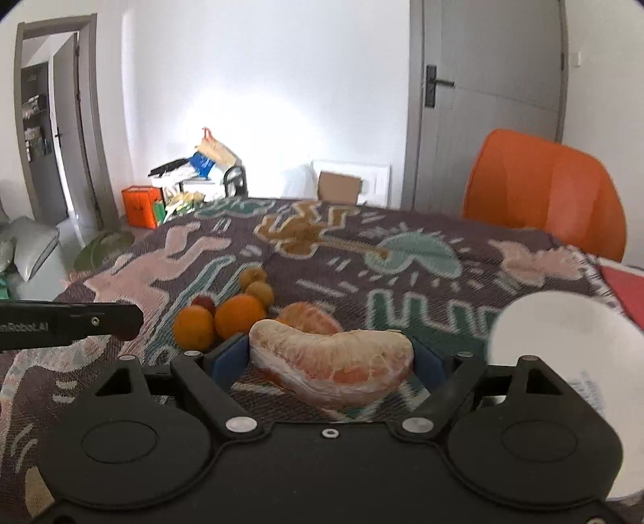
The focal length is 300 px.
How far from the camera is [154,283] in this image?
0.31 metres

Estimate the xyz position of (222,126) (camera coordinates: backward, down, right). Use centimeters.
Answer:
(-177.9, -93.9, -72.8)

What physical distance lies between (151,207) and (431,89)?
2165mm

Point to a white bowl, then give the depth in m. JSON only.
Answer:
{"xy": [563, 355], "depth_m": 0.202}

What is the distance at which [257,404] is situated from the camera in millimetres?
191

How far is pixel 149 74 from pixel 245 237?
2332mm

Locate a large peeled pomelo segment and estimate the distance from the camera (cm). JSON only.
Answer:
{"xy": [334, 359], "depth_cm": 11.6}

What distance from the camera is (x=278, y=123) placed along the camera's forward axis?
5.481ft

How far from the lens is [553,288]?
0.29m

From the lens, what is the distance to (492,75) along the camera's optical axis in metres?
1.17

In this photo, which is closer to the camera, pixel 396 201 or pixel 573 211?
pixel 573 211

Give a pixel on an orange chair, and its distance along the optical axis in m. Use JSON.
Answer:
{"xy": [543, 194], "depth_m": 0.600}

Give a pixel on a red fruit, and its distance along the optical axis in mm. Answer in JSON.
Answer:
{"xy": [204, 302], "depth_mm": 254}

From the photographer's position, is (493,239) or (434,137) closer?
(493,239)

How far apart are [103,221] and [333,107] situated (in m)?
2.42

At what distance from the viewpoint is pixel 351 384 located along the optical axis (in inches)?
4.33

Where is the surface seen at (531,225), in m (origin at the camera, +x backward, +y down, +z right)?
(-0.622, -0.100, 0.499)

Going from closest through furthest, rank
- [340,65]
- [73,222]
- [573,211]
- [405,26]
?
[573,211]
[405,26]
[340,65]
[73,222]

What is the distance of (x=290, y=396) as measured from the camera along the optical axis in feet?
0.65

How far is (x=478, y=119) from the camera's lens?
132.1 cm

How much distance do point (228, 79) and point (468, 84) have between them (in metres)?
1.45
